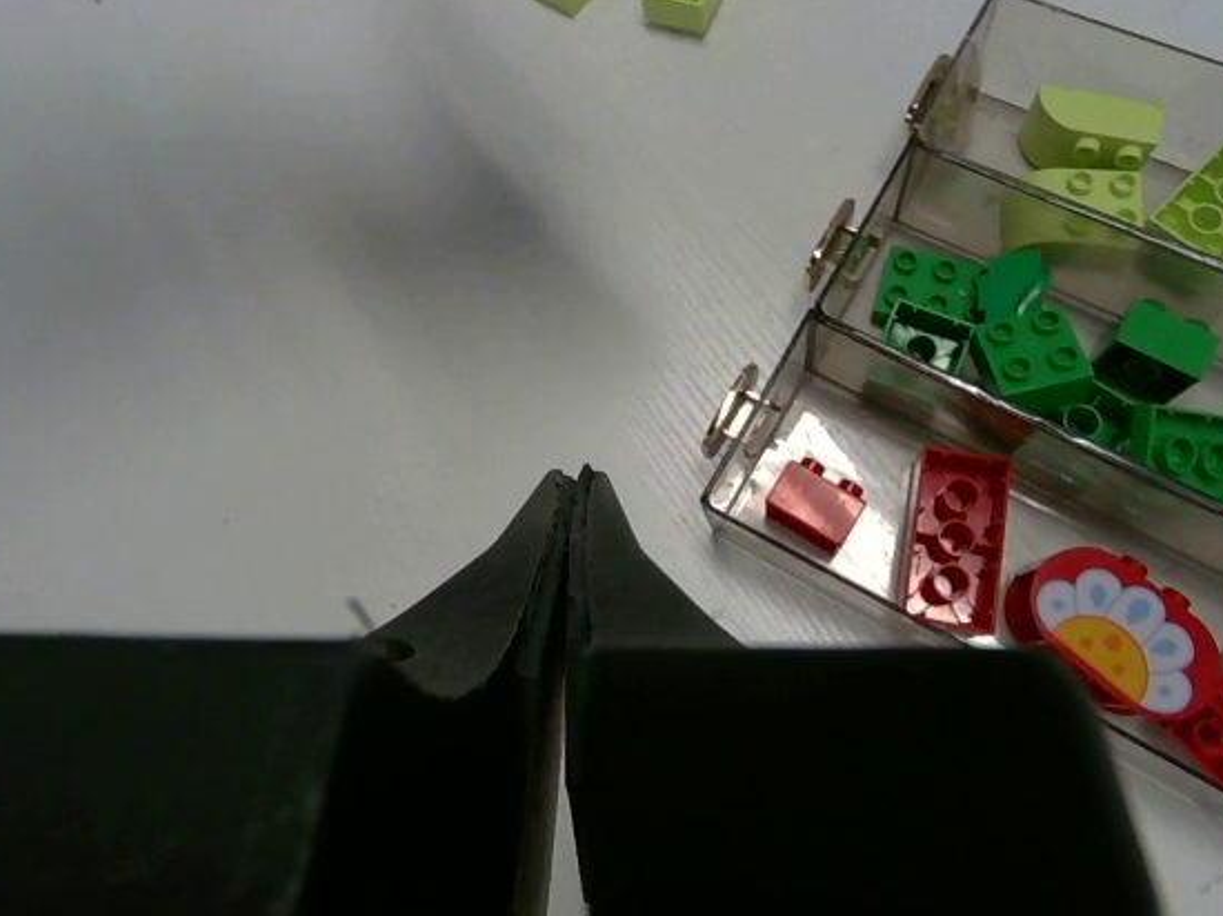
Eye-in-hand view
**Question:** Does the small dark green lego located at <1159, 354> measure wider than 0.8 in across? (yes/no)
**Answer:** yes

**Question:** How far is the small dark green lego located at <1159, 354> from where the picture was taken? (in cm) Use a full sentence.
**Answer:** Relative to the camera, the small dark green lego located at <1159, 354> sits at a depth of 31.1 cm.

